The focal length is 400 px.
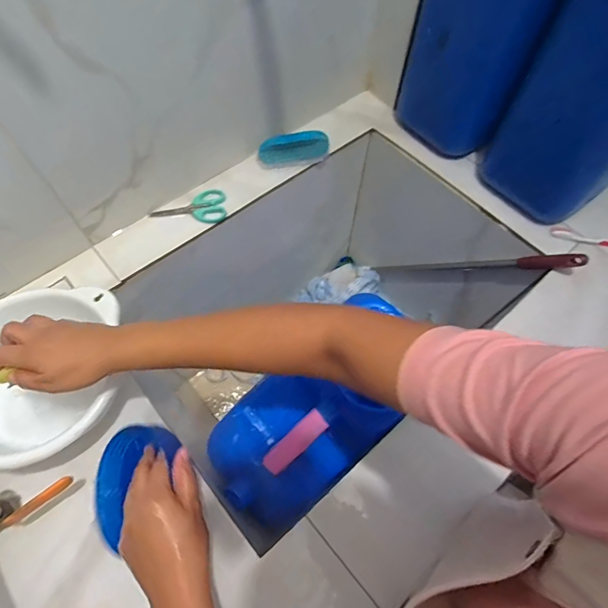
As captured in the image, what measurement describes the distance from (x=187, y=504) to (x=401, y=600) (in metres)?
0.258

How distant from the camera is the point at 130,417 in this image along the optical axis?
513 mm

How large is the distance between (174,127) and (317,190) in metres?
0.381

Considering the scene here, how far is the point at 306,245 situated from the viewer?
100.3 cm

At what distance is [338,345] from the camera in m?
0.318

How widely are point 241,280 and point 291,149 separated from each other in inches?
15.51

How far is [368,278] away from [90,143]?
67.4 cm

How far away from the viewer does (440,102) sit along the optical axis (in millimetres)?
673

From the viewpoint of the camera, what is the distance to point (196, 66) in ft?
1.808

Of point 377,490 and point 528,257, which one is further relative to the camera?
point 528,257

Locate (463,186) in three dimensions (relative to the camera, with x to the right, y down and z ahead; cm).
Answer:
(27.9, -20.6, 70.5)

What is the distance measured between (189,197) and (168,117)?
0.135 meters

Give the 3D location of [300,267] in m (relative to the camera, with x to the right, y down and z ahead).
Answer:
(-0.008, -0.095, 1.031)

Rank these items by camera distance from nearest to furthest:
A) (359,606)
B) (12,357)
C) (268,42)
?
(12,357)
(359,606)
(268,42)

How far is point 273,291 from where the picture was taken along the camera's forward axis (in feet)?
3.434

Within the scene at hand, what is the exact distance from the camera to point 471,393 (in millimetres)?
234

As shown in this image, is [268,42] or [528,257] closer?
[268,42]

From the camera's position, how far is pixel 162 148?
1.942 ft

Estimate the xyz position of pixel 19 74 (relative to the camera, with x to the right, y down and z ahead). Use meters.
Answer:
(-0.291, -0.234, 0.412)

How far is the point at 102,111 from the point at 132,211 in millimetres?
166

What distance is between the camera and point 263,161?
0.696m

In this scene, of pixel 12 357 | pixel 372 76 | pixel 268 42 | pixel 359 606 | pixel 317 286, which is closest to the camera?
pixel 12 357

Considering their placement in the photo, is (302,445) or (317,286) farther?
(317,286)
